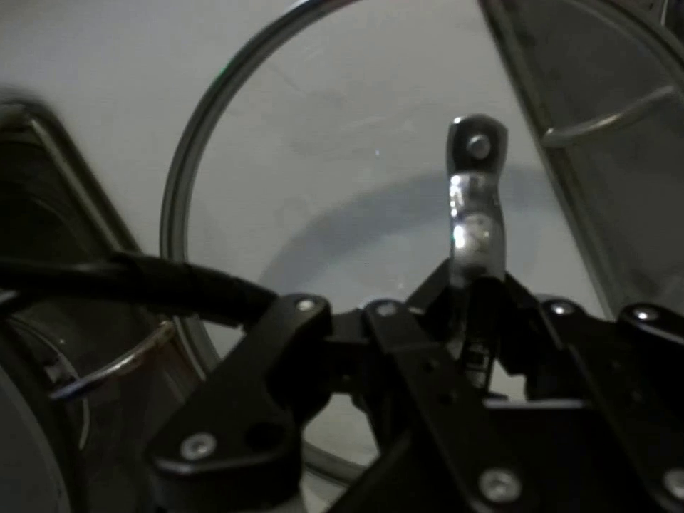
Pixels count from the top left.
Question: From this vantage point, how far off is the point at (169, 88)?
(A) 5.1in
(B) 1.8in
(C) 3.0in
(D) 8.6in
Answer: D

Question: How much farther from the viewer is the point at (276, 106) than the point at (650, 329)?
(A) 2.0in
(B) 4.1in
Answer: B

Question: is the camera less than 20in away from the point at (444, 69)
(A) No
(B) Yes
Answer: B

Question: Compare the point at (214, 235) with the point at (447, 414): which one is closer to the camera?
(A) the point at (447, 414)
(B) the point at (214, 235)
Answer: A

